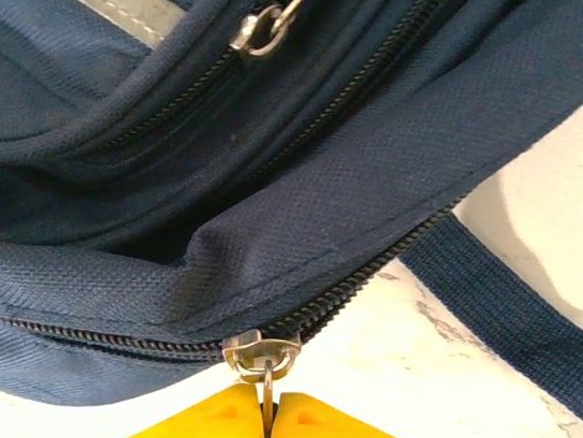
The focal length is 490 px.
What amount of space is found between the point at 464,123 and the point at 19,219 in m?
0.103

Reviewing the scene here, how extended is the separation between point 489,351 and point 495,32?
4.06 inches

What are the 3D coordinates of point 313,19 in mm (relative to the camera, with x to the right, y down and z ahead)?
(4, -39, 96)

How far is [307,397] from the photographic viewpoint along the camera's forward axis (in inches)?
3.39

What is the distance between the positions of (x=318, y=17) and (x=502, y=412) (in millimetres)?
132

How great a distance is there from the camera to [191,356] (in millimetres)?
94

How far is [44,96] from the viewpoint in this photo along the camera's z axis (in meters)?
0.104

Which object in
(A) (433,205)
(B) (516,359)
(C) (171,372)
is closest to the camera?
(A) (433,205)

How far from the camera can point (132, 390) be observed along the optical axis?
0.116 meters

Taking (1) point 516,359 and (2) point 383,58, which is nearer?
(2) point 383,58

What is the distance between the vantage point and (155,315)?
0.276ft

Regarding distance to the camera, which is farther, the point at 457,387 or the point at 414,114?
the point at 457,387

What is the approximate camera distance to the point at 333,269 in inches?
3.31

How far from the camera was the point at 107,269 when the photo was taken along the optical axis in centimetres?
8.8

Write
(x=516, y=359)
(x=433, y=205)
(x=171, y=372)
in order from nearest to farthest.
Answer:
(x=433, y=205)
(x=171, y=372)
(x=516, y=359)

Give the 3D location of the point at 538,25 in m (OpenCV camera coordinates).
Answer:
(0.045, -0.035, 0.092)

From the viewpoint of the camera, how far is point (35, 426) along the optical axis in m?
0.186

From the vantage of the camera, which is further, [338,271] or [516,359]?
[516,359]

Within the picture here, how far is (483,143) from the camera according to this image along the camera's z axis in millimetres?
83

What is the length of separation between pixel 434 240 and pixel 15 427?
17.7 centimetres

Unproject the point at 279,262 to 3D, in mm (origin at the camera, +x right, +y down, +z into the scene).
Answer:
(-2, 7, 83)

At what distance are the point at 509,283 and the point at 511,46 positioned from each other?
86 millimetres

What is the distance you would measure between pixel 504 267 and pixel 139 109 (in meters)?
0.120
